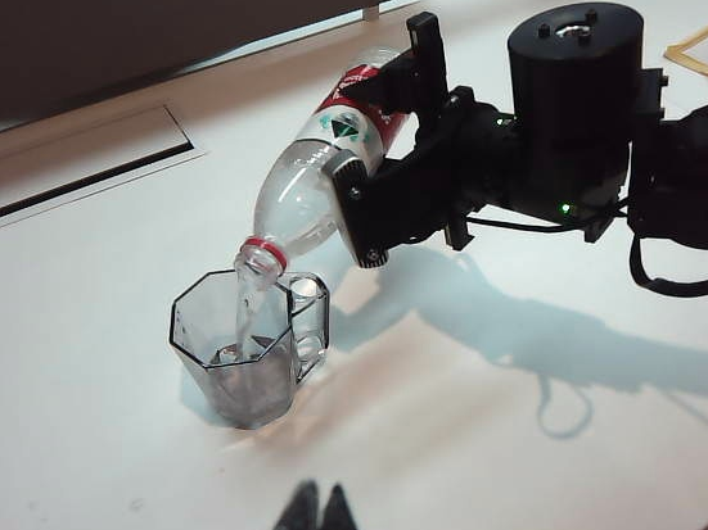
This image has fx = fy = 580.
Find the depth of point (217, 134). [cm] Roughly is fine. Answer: 68 cm.
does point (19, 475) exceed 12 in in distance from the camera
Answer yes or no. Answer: Yes.
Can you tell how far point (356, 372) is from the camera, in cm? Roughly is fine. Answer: 48 cm.
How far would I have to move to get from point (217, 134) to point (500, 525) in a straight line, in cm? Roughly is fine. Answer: 51 cm.
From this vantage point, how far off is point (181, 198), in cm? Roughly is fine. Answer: 61 cm.
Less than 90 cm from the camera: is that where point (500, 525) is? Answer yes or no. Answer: Yes.
